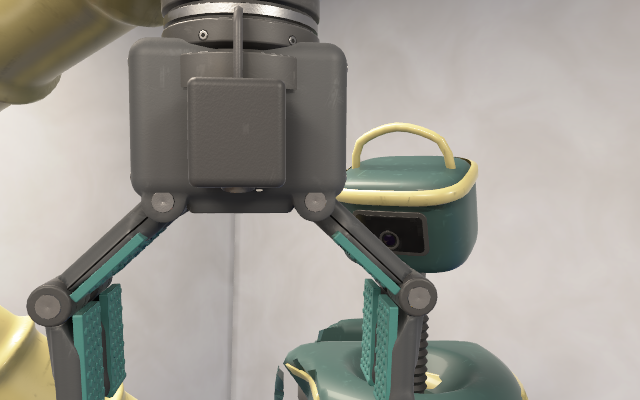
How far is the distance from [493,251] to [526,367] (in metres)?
0.49

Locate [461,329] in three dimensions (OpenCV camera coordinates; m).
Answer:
(0.633, 0.580, 2.250)

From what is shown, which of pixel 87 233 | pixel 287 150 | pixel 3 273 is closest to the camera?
pixel 287 150

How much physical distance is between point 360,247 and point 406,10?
2.46 meters

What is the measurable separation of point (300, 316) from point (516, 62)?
171.3 cm

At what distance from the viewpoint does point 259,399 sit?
3040mm

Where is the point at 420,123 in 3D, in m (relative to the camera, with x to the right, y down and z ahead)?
(0.476, -0.362, 2.380)

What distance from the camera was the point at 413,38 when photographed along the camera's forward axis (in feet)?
7.89

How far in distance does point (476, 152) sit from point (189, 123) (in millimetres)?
2183

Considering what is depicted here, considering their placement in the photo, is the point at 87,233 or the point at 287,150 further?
the point at 87,233

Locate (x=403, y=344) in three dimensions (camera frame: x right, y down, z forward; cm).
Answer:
(3.3, 5.7, 19.8)

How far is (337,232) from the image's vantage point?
195mm

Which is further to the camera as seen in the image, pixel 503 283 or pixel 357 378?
pixel 503 283

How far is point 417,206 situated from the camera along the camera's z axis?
1.806ft

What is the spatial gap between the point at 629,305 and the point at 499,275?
480 mm

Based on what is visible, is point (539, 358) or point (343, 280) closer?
point (539, 358)

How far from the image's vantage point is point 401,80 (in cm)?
244.4

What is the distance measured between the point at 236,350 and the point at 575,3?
2593 mm

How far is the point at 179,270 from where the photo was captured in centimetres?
286.5

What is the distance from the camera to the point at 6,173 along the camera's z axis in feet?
7.07

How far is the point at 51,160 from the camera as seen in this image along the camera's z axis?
7.544ft

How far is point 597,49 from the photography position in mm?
1918

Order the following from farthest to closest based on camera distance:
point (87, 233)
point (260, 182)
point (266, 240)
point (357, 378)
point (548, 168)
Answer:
1. point (266, 240)
2. point (87, 233)
3. point (548, 168)
4. point (357, 378)
5. point (260, 182)
